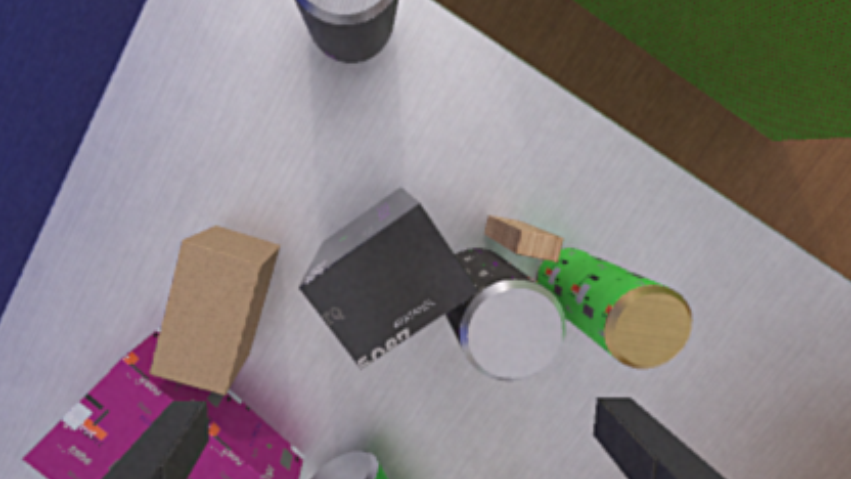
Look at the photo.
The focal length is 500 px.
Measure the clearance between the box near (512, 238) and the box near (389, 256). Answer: 3.7 cm.
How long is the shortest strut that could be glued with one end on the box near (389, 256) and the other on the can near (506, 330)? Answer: 1.3 cm.
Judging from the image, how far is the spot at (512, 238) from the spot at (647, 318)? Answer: 9.5 cm.
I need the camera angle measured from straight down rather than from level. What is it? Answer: 11 degrees.
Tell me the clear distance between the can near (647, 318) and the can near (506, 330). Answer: 1.8 cm.
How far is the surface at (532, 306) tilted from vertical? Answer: 89 degrees.
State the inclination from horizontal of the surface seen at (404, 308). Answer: 0 degrees.
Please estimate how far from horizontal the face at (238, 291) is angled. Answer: 0 degrees.
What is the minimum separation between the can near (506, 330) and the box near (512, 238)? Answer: 1.1 cm.
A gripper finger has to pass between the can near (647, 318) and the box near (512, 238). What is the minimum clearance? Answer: 2.8 cm.
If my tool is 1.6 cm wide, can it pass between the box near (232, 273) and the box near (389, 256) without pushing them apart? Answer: Yes.
